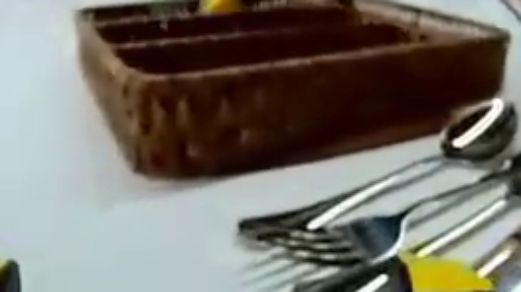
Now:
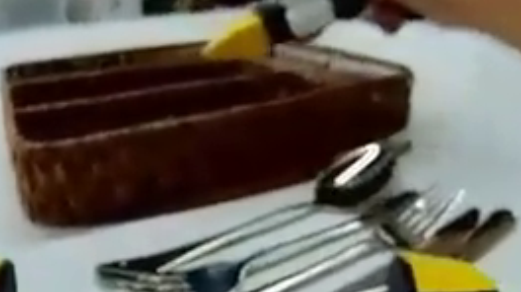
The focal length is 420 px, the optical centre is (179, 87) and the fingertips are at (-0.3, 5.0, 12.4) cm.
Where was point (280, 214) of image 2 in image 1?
[415, 168]
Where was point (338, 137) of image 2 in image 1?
[449, 92]
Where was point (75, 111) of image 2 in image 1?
[178, 50]
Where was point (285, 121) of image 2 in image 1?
[412, 69]
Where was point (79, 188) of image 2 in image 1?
[202, 132]
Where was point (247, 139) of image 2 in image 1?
[376, 85]
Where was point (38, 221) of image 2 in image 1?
[148, 172]
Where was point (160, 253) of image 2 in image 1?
[308, 206]
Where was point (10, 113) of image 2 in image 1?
[104, 51]
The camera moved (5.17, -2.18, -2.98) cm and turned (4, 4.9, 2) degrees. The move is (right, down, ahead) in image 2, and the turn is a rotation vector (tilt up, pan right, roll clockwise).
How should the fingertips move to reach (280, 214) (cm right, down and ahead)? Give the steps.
Same point in image 1: (415, 168)
Lens distortion: too large to triangulate
Estimated depth ≈ 23.1 cm
Right of the camera ≈ 5.9 cm
Down from the camera ≈ 7.4 cm
Offset = (right, down, depth) - fingertips = (5.9, 7.4, 23.1) - (-0.3, 5.0, 12.4) = (6.2, 2.4, 10.7) cm
If I closed now, would that point be between the fingertips? no
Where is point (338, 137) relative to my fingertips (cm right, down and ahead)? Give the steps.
Same point in image 1: (449, 92)
Lens distortion: too large to triangulate
Estimated depth ≈ 30.8 cm
Right of the camera ≈ 12.4 cm
Down from the camera ≈ 3.8 cm
Offset = (right, down, depth) - fingertips = (12.4, 3.8, 30.8) - (-0.3, 5.0, 12.4) = (12.7, -1.2, 18.4) cm
If I closed now, would that point be between the fingertips? no
